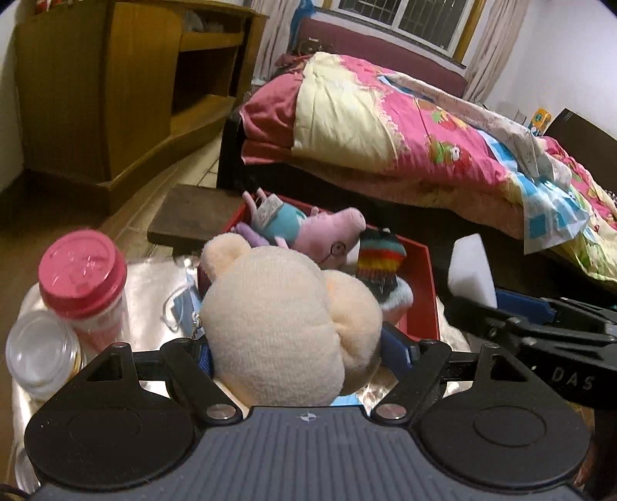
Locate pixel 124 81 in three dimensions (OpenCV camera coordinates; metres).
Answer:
(-0.451, -0.441, 0.499)

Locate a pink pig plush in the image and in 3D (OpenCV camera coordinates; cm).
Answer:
(328, 235), at (2.5, -3.1, 35.7)

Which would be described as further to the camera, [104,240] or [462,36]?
[462,36]

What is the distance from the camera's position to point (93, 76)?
0.414 m

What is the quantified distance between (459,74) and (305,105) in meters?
2.766

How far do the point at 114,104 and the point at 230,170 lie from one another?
0.387m

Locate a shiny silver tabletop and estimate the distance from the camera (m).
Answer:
(154, 281), 0.332 m

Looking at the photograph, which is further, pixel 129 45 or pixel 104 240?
pixel 129 45

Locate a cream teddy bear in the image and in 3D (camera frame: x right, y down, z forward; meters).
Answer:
[285,323], at (-0.008, 0.022, 0.097)

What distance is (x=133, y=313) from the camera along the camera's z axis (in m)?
0.292

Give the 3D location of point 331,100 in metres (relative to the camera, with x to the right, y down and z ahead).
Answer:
(0.044, -0.292, 0.465)

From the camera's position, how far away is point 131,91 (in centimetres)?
54.9

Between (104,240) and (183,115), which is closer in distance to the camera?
(104,240)

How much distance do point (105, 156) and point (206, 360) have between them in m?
0.747

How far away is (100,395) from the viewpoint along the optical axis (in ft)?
0.180

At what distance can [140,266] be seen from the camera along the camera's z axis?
0.340 m

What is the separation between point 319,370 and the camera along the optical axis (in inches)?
3.76

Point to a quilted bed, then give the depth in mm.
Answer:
[405, 127], 477 mm

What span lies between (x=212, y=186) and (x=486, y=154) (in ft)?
2.751

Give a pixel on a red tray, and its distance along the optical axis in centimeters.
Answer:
(428, 285), 37.3 centimeters

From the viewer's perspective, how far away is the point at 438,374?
7.6cm

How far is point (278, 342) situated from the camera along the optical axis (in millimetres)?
94
